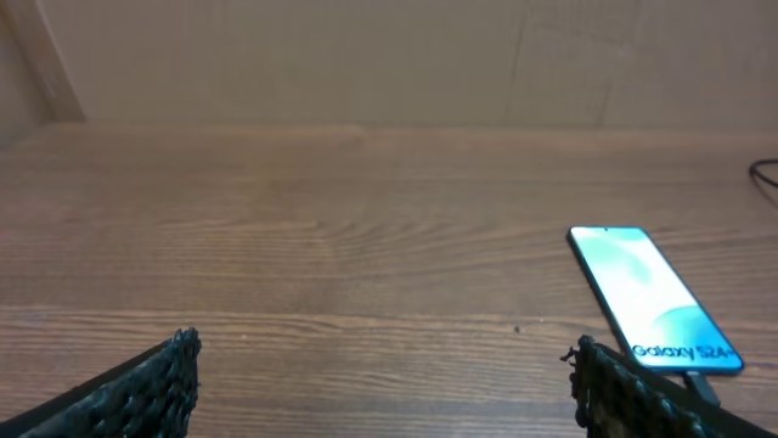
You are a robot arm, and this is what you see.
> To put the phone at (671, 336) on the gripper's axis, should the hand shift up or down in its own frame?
down
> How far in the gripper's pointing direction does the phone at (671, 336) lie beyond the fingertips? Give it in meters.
0.150 meters
